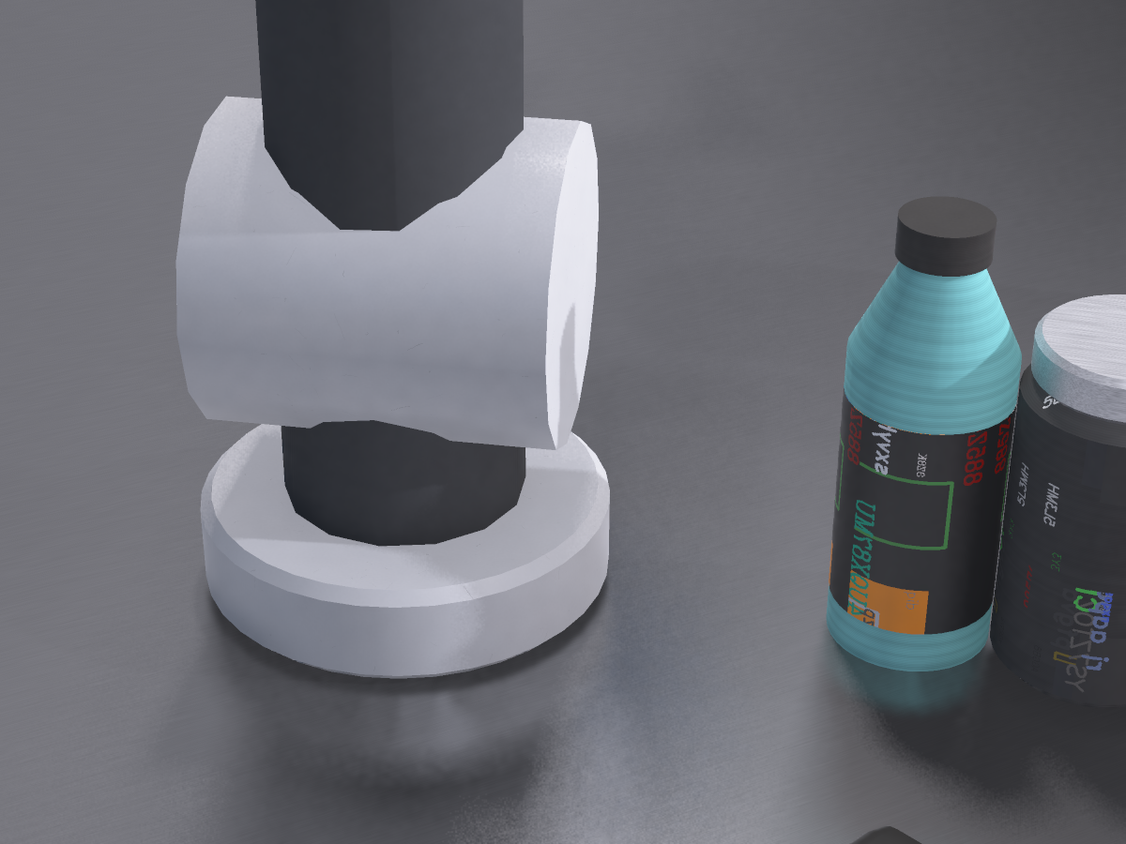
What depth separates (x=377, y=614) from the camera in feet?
2.401

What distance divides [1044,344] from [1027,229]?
36.2 cm

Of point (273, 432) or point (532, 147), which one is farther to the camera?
point (273, 432)

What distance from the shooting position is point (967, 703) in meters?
0.739

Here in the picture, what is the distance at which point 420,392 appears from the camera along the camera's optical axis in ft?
2.332

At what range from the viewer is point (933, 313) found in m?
0.699

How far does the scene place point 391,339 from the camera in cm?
70.0

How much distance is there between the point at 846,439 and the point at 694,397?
18.3 centimetres

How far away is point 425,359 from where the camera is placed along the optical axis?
0.701 metres

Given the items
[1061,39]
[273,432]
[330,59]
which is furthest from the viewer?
[1061,39]

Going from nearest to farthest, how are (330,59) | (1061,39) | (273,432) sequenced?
(330,59)
(273,432)
(1061,39)

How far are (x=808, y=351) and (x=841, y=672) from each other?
22.2cm

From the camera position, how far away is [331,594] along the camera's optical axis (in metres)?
0.733

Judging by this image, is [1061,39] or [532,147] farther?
[1061,39]

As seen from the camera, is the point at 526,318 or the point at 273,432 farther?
the point at 273,432

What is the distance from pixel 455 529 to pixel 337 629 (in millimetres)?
52

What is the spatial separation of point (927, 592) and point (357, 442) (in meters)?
0.190

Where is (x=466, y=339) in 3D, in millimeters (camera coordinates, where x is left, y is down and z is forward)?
(29, -25, 696)

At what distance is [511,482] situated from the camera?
2.522 ft

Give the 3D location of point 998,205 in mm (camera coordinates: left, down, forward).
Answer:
(-203, -101, 1068)

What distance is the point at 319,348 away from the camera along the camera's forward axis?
705 mm

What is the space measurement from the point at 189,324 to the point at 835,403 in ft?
0.983

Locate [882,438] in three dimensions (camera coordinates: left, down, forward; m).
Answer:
(-0.100, 0.005, 0.716)
